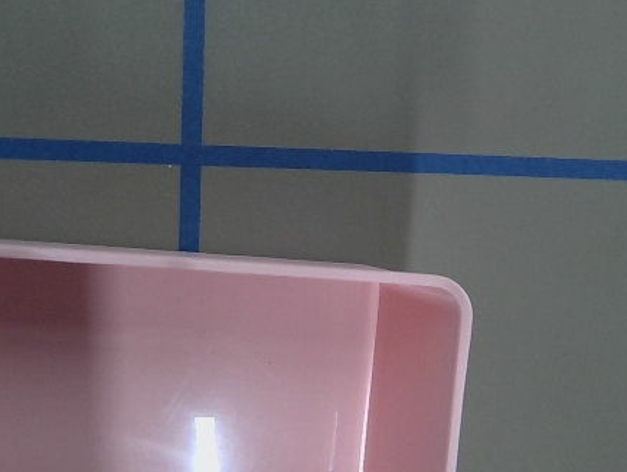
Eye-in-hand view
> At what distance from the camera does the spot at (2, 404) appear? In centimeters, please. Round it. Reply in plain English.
Measured from the camera, the spot at (2, 404) is 32 centimeters away.
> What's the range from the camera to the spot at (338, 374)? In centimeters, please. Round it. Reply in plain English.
The spot at (338, 374) sits 34 centimeters from the camera.
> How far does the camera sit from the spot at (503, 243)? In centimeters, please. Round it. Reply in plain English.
The depth of the spot at (503, 243) is 35 centimeters.
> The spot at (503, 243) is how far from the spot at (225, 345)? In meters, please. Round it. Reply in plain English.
From the spot at (225, 345) to the spot at (503, 243) it is 0.15 meters.
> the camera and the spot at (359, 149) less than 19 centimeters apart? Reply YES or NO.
NO
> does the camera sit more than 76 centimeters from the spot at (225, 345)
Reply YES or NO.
NO
